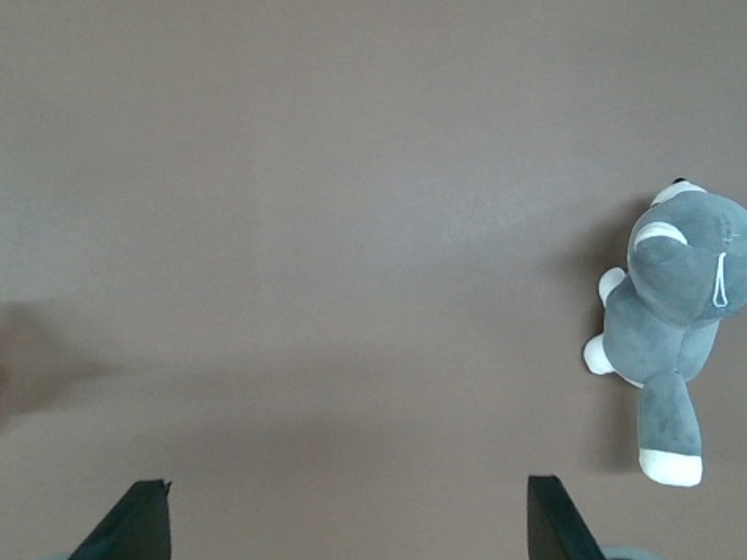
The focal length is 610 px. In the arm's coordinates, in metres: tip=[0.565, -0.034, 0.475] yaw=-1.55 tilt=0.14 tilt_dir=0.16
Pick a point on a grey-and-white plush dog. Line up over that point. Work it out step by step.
Grey-and-white plush dog: pixel (702, 257)
Spot straight below the gripper: (384, 333)
Gap right in the image ≈ 0.264 m
Gap up in the image ≈ 0.072 m
Image right, in the arm's axes = (cos(yaw), sin(yaw)) = (cos(-1.55), sin(-1.55)) = (0.021, -1.000)
Image up, in the arm's axes = (-sin(yaw), cos(yaw)) = (1.000, 0.021)
Move = gap right × image right + gap up × image up = 0.264 × (0.021, -1.000) + 0.072 × (1.000, 0.021) = (0.078, -0.262) m
Target = tip + move = (0.565, -0.034) + (0.078, -0.262) = (0.643, -0.296) m
Length of the move = √(0.078² + (-0.262)²) = 0.273 m
Lined up before the move (within 0.02 m)? 0.273 ≥ 0.02, so no
